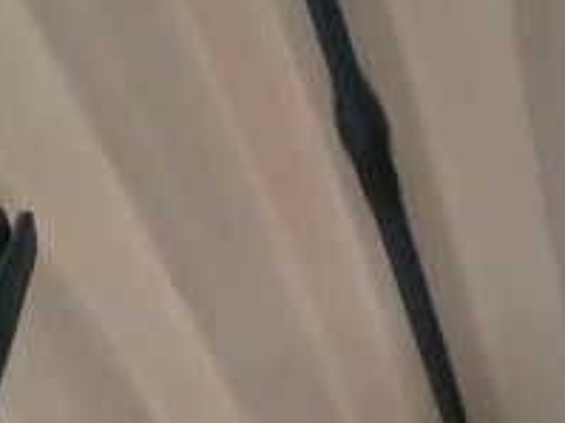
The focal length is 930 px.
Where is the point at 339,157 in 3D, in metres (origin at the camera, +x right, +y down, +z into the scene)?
(0.053, -0.047, 0.830)

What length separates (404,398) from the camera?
1027mm

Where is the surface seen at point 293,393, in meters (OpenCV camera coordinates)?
(0.016, 0.204, 1.033)

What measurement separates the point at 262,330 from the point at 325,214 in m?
0.17

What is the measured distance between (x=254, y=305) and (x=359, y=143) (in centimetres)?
35.1

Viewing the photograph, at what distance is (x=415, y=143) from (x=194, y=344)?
29.8 cm

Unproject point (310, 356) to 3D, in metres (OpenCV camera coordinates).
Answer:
(0.035, 0.161, 1.022)

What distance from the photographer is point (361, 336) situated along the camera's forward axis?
982 mm

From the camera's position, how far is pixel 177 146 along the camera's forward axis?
84.1cm

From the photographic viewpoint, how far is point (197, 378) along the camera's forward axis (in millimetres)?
985

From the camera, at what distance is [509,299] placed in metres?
1.03

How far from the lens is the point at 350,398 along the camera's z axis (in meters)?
1.07

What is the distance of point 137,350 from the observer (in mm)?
994

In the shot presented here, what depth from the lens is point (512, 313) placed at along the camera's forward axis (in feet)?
3.41

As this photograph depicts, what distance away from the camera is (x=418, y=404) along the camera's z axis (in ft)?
3.38
